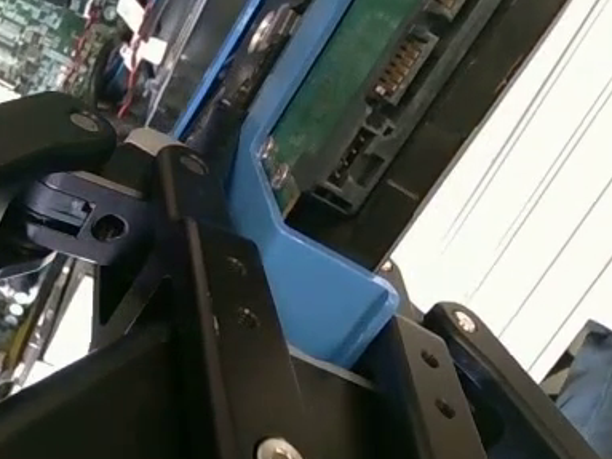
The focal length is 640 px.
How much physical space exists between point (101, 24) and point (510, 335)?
1.268ft

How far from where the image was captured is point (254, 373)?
0.253 feet

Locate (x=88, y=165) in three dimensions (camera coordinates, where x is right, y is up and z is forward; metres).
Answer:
(-0.038, 0.011, 0.106)

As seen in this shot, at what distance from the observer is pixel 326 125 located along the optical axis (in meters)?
0.12

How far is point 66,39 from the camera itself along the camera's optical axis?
1.122ft

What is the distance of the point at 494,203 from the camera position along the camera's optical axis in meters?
0.47

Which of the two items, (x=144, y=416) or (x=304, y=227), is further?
(x=304, y=227)

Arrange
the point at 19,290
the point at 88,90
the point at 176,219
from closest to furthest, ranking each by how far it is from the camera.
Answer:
the point at 176,219 < the point at 88,90 < the point at 19,290

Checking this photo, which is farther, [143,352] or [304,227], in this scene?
[304,227]

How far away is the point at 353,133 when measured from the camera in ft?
0.38

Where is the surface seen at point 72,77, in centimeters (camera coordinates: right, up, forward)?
(-13.5, 8.8, 35.0)

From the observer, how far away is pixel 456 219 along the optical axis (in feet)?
1.52

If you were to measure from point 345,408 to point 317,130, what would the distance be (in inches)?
2.01

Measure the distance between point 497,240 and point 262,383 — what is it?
43.0 cm

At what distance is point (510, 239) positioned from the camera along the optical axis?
1.585 ft

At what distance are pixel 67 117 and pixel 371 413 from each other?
0.07 metres

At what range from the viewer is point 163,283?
0.09 meters

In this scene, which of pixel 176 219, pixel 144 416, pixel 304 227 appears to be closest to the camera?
pixel 144 416

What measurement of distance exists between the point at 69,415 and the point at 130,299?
0.119 feet

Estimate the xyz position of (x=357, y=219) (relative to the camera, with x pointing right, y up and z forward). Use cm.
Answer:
(0.9, 0.2, 11.8)

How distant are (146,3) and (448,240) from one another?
276 mm

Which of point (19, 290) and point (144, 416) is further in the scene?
point (19, 290)

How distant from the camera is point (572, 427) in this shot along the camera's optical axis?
0.362ft
